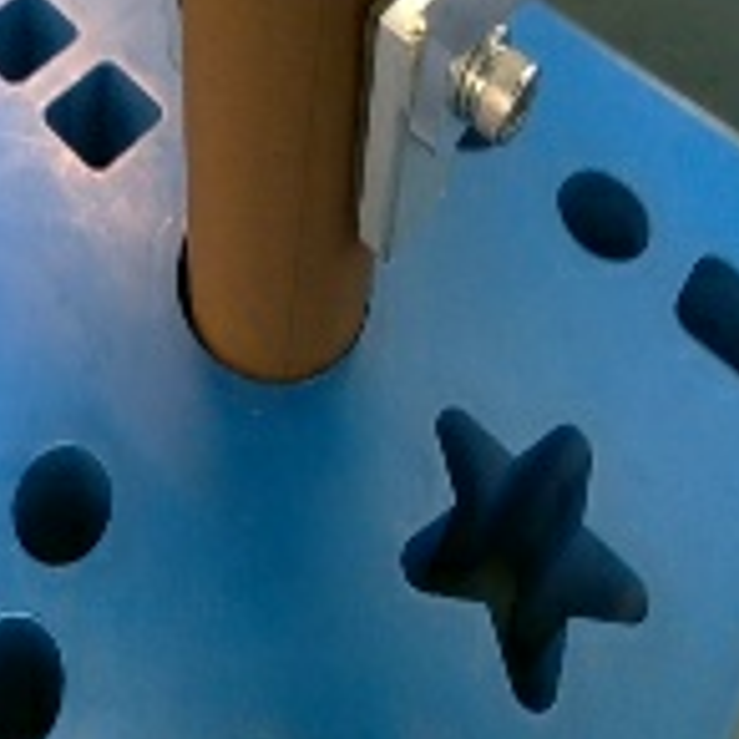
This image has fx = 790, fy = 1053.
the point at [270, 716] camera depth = 136 mm
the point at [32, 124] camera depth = 180 mm
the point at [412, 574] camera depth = 161 mm
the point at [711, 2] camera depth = 281 mm
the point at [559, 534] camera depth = 175 mm
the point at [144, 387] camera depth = 156 mm
